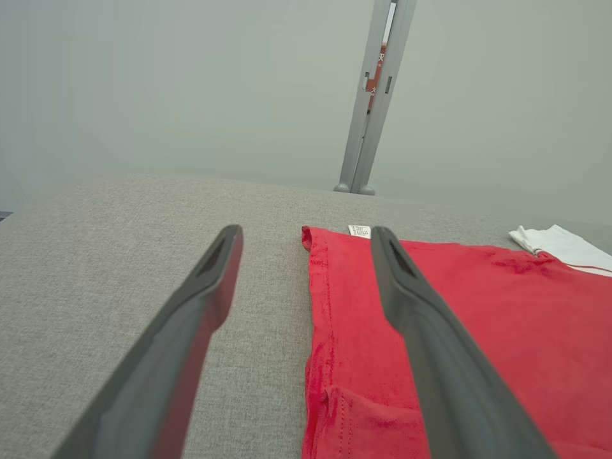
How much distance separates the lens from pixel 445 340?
6.7 cm

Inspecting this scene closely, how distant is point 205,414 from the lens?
183 mm

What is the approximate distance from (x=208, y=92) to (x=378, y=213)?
1.568 feet

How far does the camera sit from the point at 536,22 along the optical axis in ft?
1.986

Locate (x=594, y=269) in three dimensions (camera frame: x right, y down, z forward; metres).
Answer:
(0.332, 0.047, 0.355)

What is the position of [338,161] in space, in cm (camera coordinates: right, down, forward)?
(8.0, -16.8, 76.0)

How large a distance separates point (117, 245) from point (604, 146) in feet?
3.513

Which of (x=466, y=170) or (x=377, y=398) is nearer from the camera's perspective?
(x=377, y=398)

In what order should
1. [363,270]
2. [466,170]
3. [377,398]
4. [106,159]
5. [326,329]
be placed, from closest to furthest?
1. [377,398]
2. [326,329]
3. [363,270]
4. [106,159]
5. [466,170]

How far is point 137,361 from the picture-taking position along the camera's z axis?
6.1cm

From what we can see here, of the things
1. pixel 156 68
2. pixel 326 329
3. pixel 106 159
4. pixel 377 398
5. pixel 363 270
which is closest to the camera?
pixel 377 398

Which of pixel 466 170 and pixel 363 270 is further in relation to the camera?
pixel 466 170

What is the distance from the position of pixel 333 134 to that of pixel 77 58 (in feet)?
1.849

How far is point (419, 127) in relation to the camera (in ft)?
2.364

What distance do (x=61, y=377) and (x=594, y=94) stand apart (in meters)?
1.042

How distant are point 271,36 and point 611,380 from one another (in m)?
0.690

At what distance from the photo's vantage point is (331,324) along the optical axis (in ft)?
0.730

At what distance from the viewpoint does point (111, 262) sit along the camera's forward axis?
272 mm

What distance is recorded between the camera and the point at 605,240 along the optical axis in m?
0.443

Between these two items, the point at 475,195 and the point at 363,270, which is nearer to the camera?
the point at 363,270

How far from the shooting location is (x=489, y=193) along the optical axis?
2.720 ft

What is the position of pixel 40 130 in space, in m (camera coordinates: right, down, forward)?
(-0.608, -0.227, 0.671)

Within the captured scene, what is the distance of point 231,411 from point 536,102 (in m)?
0.866
